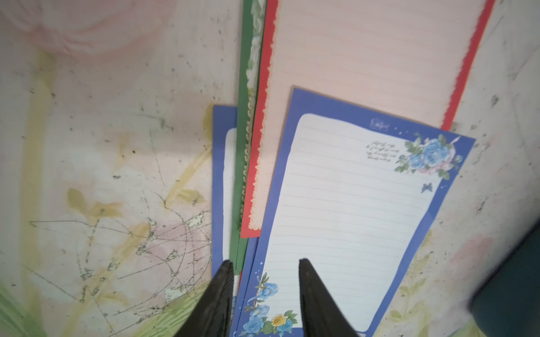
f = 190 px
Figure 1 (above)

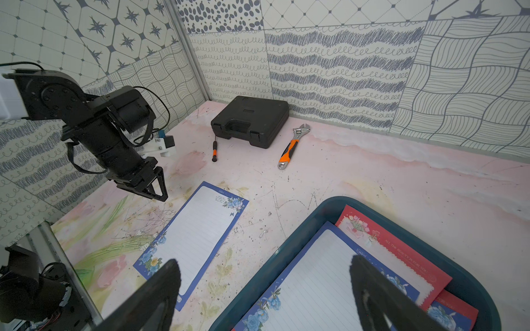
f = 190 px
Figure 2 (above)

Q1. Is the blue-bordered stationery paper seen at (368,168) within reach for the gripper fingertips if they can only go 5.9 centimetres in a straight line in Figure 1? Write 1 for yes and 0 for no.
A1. 0

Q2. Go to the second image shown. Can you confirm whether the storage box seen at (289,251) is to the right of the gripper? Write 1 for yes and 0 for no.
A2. 1

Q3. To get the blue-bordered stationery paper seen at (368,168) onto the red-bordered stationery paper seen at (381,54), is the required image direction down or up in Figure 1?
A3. up

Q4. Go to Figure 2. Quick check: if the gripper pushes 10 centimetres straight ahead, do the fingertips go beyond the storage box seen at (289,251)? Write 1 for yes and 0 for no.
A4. 0

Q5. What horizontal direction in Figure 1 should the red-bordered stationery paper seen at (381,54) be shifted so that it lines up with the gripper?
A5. left

